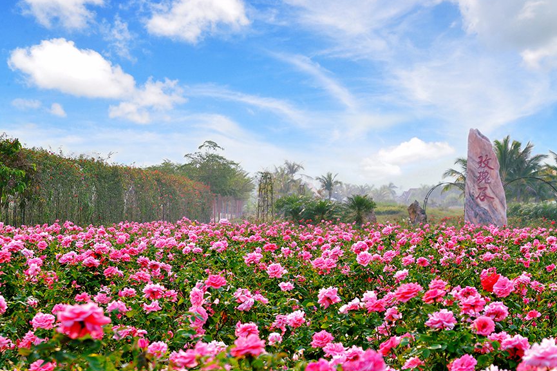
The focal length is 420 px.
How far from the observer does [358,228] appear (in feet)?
43.4

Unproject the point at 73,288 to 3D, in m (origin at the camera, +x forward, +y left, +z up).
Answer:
(3.32, 1.61, -0.81)

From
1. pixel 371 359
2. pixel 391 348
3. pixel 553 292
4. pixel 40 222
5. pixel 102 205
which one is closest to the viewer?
pixel 371 359

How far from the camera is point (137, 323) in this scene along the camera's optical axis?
260cm

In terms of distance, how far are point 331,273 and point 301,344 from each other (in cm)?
143

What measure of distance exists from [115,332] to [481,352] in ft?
5.49

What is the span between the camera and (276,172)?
5360cm

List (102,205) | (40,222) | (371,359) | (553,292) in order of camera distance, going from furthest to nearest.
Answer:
(102,205) > (40,222) > (553,292) > (371,359)

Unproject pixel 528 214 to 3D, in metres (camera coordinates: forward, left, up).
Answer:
(20.89, -12.23, -1.44)

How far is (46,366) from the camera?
6.26 ft

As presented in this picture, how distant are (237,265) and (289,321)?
1.47 m

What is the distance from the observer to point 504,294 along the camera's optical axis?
2.36m

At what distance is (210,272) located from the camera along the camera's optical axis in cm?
340

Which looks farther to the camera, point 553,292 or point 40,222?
point 40,222

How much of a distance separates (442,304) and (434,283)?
21.4 inches

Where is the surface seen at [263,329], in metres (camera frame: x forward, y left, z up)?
(2.59, 0.09, -0.88)

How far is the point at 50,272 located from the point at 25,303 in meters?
0.89

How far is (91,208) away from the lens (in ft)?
39.9

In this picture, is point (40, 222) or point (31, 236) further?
point (40, 222)

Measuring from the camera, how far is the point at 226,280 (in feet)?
9.90

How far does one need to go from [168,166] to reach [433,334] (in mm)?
34629

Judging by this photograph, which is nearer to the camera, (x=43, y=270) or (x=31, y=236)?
(x=43, y=270)

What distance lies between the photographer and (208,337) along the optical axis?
5.63 ft
